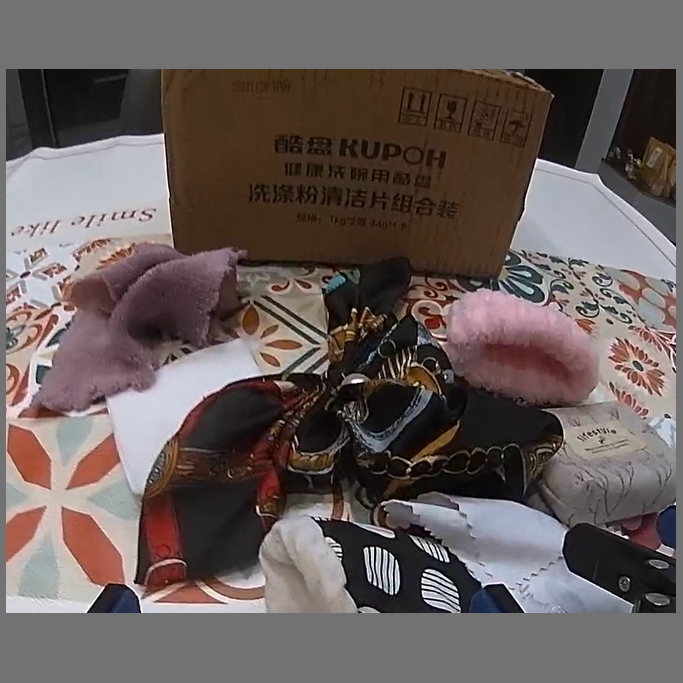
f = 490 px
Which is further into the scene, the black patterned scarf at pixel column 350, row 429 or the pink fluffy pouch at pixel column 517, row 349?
the pink fluffy pouch
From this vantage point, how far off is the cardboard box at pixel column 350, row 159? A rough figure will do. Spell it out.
eleven inches
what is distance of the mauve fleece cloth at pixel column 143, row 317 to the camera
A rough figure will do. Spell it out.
ten inches
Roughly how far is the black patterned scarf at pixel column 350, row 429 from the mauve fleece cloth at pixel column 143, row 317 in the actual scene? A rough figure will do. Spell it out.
five inches
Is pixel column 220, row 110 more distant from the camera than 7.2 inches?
yes
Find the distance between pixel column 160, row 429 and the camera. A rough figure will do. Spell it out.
nine inches
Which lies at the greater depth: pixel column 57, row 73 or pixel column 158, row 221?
pixel column 57, row 73
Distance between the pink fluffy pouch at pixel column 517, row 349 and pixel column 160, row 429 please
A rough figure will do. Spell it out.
seven inches
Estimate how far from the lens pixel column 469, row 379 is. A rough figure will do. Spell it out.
ten inches
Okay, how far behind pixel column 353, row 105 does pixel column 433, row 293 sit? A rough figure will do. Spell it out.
three inches
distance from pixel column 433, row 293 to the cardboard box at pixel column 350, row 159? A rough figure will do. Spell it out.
four inches
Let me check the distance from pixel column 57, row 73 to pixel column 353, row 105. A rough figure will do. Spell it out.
one hundred thirty-seven inches
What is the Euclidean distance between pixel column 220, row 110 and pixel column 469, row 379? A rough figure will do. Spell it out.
eight inches
